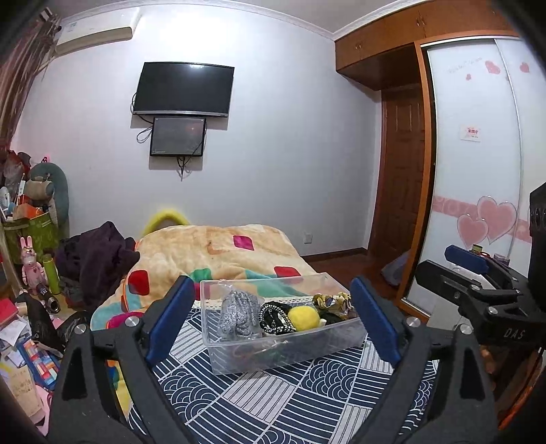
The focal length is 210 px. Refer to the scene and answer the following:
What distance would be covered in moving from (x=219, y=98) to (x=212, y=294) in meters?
1.44

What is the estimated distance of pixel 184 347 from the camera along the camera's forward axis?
0.26m

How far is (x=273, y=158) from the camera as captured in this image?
1.69m

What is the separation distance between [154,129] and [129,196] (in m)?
0.52

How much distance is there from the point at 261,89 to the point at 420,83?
5.504ft

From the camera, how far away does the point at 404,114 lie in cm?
173.6

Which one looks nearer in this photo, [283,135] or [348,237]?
[283,135]

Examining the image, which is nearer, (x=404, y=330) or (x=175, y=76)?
(x=404, y=330)

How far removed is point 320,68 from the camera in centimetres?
164.4

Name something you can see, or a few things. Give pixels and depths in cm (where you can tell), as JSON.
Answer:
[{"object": "colourful blanket", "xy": [218, 259], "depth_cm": 71.8}, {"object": "clear plastic bin", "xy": [239, 355]}, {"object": "patterned scrunchie", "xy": [332, 302], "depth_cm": 29.5}, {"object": "blue-and-white patterned bedsheet", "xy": [290, 399], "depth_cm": 19.5}, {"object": "wardrobe", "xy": [478, 170]}, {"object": "yellow fuzzy ball", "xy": [303, 318], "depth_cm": 26.9}]

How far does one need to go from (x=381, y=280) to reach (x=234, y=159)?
5.598ft

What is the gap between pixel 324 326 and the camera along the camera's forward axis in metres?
0.26

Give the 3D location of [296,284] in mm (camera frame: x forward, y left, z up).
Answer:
(413, -46, -129)

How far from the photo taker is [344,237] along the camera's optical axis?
2.27 metres

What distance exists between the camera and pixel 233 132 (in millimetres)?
1499

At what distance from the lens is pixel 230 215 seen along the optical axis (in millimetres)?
1661

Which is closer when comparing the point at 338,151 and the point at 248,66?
the point at 248,66

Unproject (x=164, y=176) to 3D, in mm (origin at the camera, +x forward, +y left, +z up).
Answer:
(1366, 799, 323)
